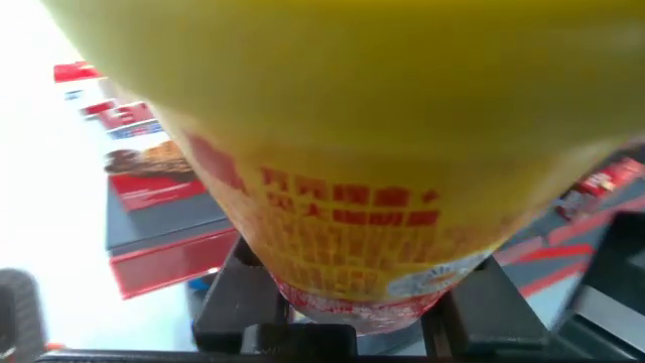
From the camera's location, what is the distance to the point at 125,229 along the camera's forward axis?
277 mm

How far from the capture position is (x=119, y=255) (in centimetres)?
26.7

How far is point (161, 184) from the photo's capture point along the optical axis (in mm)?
286

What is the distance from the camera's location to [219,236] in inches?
11.39

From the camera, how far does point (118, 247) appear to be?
0.268m

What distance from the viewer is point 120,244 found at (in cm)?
26.9
